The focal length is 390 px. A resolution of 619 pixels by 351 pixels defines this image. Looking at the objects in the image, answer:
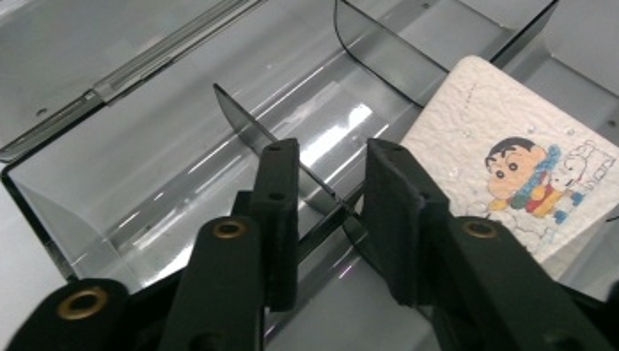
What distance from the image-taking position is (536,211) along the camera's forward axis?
105mm

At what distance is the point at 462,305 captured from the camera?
0.209 feet

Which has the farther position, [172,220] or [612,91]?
[612,91]

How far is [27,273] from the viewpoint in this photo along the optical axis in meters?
0.13

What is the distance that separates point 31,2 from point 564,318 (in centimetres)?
23.7

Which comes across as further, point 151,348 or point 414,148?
point 414,148

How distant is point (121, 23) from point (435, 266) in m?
0.17

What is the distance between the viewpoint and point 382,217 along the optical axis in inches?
3.56

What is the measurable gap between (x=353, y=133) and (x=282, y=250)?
3.17 inches

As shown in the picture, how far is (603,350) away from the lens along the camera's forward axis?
0.152 ft

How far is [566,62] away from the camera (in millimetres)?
161

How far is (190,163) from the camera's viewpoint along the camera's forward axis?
14.3 cm

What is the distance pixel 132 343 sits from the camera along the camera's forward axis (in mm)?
61

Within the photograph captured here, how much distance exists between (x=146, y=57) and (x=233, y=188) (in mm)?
53

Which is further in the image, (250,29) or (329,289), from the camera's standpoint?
(250,29)

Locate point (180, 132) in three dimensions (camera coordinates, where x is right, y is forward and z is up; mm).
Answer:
(-50, 149, 17)

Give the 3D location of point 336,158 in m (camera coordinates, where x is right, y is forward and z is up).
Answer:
(0.010, 0.143, 0.006)

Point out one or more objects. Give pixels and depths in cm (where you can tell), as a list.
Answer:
- divider (320, 195)
- cartoon tile (518, 183): 10.5 cm
